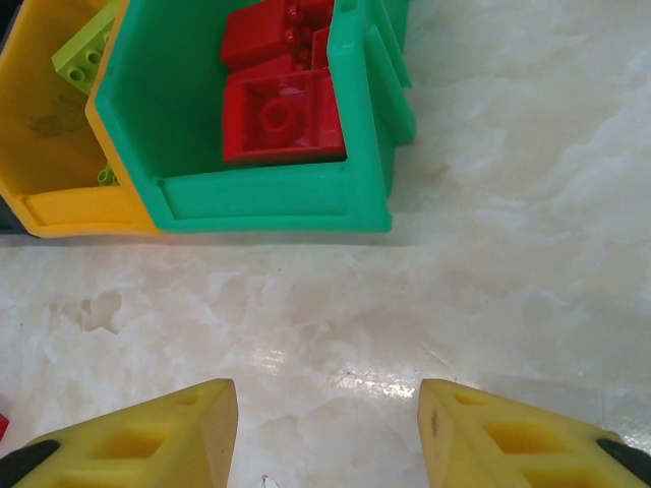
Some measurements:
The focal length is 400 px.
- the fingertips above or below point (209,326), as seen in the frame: Below
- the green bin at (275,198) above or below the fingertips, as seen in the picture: Above
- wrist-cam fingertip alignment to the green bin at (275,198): Left by 2 centimeters / up by 2 centimeters
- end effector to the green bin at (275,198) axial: 9 centimeters
